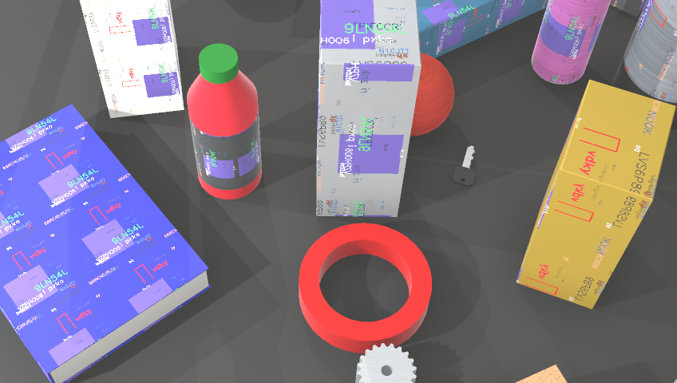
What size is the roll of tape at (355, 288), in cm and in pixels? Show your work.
Physical size ≈ 10.7 cm
Endpoints: (298, 288), (431, 288)
Size in the image = 431 - 298 = 133 px
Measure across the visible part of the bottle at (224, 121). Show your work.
Physical size ≈ 5.5 cm
Endpoints: (191, 126), (258, 116)
Size in the image = √((258 - 191)² + (126 - 116)²) = 68 px
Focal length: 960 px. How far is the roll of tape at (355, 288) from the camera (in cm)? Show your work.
Distance = focal length × physical size / size in the image = 960 × 10.7 / 133 = 77.2 cm
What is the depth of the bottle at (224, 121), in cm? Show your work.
Distance = focal length × physical size / size in the image = 960 × 5.5 / 68 = 77.6 cm
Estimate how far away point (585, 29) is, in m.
0.868
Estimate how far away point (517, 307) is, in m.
0.798
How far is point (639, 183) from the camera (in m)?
0.669
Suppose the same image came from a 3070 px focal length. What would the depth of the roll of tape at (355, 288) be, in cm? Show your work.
Distance = focal length × physical size / size in the image = 3070 × 10.7 / 133 = 247.0 cm
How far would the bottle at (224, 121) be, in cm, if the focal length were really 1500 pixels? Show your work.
Distance = focal length × physical size / size in the image = 1500 × 5.5 / 68 = 121.3 cm
